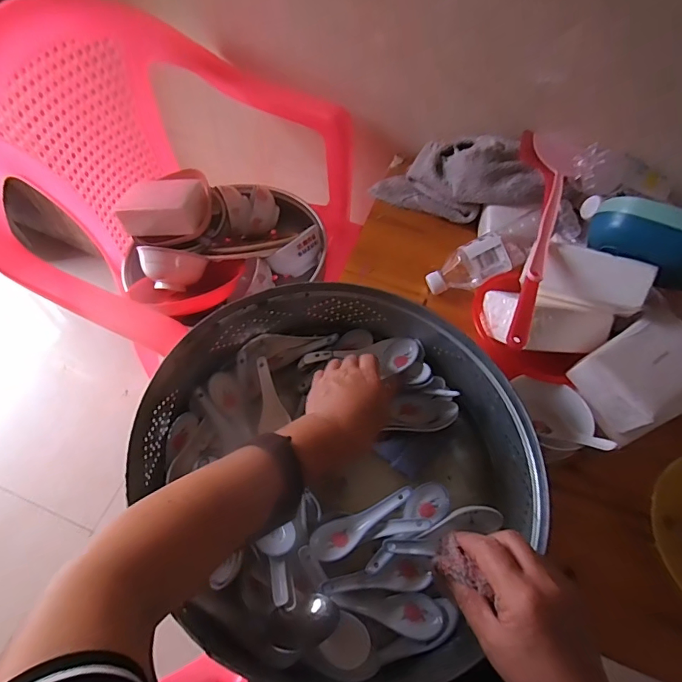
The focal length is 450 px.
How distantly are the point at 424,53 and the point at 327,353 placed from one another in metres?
0.518

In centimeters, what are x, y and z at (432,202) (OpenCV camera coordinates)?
(14.7, -22.3, 73.0)

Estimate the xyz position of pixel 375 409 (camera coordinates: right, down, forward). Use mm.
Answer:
(34, 71, 462)

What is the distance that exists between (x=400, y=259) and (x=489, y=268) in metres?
0.137

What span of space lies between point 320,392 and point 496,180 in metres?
0.443

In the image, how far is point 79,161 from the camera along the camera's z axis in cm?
71.5

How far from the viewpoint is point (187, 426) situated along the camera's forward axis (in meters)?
0.527

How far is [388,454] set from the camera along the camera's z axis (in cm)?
53.4

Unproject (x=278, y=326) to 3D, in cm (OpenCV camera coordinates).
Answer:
(-8.3, -1.9, 58.3)

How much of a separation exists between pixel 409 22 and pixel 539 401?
600mm

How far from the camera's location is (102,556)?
9.67 inches

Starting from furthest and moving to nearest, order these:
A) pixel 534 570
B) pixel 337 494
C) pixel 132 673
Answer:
pixel 337 494 > pixel 534 570 > pixel 132 673

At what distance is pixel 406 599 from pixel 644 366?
0.360m

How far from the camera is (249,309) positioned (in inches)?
21.12

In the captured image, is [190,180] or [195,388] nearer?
[195,388]

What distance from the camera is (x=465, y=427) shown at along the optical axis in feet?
1.869

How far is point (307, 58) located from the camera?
798mm

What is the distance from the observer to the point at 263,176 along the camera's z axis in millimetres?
1048

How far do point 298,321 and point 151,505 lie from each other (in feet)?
1.104

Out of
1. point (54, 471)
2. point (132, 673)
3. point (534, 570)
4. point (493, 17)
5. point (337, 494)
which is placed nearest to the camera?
point (132, 673)

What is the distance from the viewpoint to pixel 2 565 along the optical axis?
95.0 centimetres

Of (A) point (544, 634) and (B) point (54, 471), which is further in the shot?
(B) point (54, 471)
